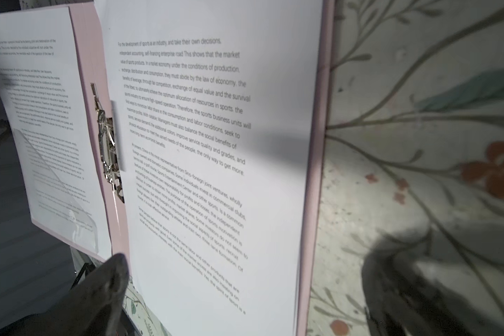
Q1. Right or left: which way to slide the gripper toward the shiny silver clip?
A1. Left.

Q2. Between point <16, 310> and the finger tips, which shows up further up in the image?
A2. The finger tips.

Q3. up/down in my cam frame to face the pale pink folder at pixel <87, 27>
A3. Up.

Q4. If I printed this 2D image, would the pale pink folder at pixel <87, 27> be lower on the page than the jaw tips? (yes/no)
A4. No.

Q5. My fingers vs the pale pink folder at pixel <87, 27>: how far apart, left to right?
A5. 5.9 inches to the left.

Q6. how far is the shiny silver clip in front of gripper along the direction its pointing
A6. About 6.5 inches.

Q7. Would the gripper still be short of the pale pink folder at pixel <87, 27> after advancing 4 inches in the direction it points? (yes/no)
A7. Yes.

